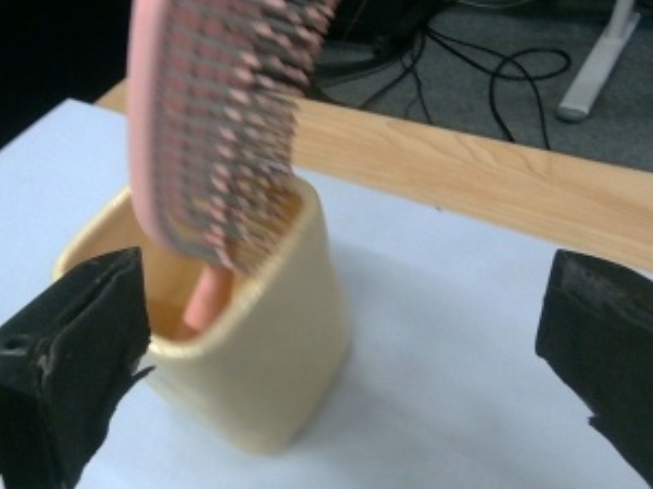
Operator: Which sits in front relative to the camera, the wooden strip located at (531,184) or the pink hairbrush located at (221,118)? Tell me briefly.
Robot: The pink hairbrush, it seems.
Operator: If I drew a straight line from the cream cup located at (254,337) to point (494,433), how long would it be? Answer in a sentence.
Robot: I get 5.0 inches.
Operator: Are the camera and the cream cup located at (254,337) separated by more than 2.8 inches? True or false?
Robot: True
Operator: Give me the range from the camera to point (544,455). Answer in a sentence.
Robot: Its depth is about 8.2 inches.
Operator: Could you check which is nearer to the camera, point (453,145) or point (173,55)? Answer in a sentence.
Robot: Point (173,55) is closer.
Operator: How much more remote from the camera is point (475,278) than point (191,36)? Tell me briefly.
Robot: Just about 6.6 inches.
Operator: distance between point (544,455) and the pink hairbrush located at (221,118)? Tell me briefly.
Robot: Just about 7.6 inches.
